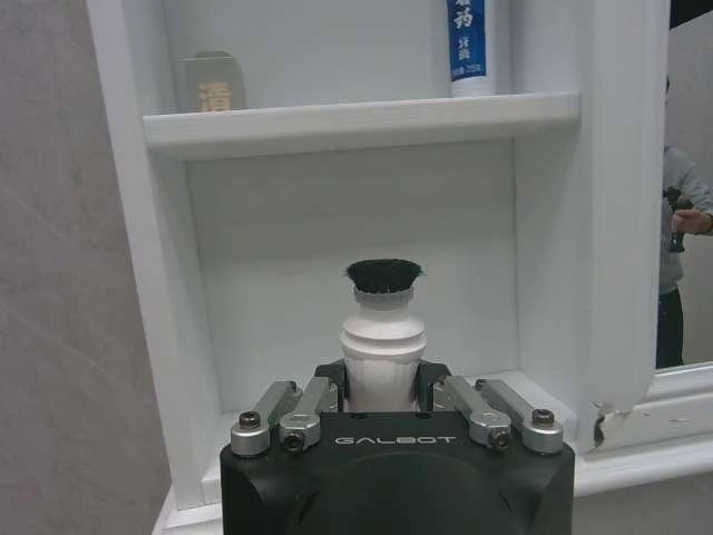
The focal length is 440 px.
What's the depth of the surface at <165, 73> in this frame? 30.0 cm
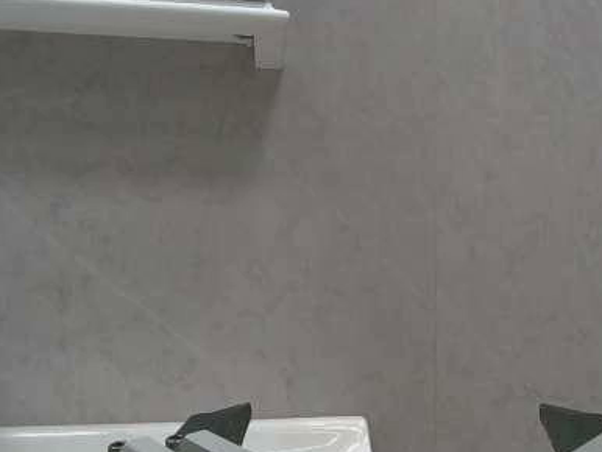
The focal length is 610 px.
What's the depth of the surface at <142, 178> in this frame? 64.2 cm
